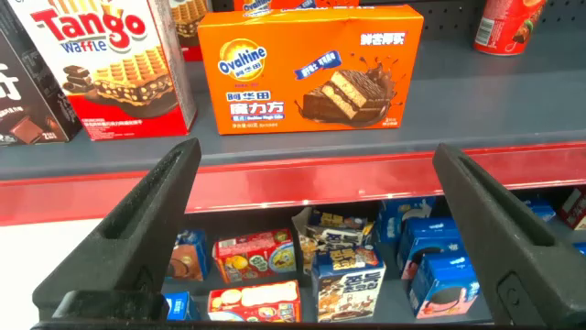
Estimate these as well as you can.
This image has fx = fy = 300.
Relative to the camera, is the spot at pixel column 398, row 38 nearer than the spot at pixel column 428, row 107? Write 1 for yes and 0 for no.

1

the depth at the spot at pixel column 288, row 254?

52.3 centimetres.

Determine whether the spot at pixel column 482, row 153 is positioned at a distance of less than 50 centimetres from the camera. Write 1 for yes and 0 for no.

1

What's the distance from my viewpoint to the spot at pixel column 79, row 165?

25.0 centimetres.

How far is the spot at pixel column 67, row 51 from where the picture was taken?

22.4 centimetres.

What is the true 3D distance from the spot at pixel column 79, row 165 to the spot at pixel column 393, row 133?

27.4 centimetres.

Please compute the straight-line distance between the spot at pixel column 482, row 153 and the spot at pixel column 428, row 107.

7.2 centimetres.

